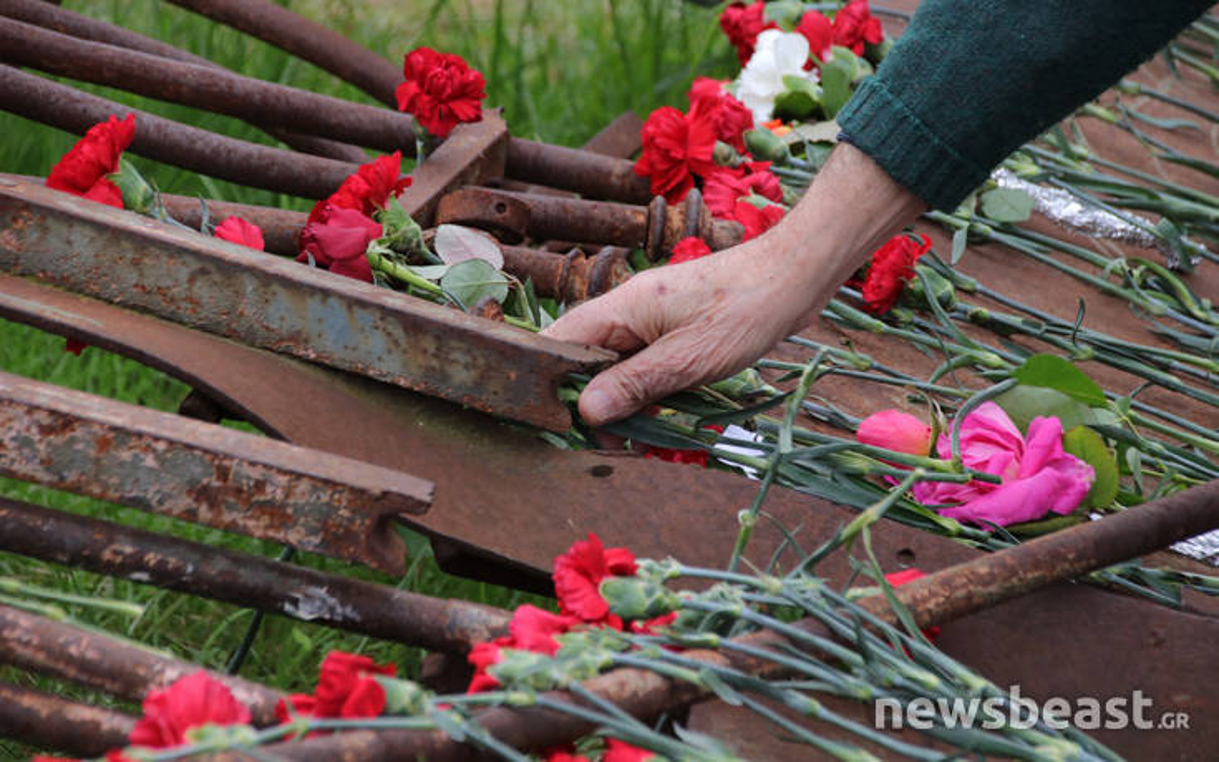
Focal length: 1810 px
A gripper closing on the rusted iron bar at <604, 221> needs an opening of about 0.1 ft.
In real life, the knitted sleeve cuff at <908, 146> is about 0.3 ft long.
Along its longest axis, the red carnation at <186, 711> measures 0.2 ft.
